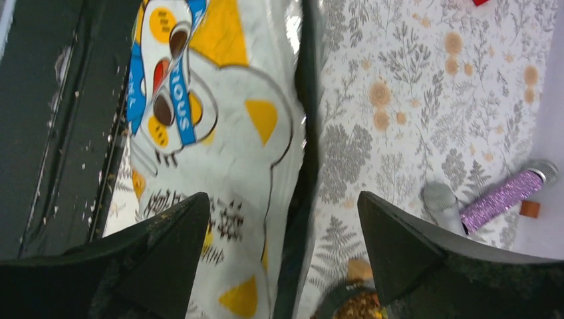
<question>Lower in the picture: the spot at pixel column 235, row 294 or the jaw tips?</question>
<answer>The spot at pixel column 235, row 294 is lower in the picture.</answer>
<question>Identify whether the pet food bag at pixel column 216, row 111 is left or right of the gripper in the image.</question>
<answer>Left for the pet food bag at pixel column 216, row 111.</answer>
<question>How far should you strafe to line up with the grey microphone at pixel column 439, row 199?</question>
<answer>I'd say 24.6 cm to the right.</answer>
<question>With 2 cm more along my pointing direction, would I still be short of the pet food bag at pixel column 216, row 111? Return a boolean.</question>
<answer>true</answer>
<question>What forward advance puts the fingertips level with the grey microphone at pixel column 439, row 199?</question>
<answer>16.5 cm.</answer>
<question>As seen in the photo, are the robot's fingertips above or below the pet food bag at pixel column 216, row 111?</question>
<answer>In the photo, the robot's fingertips are below the pet food bag at pixel column 216, row 111.</answer>
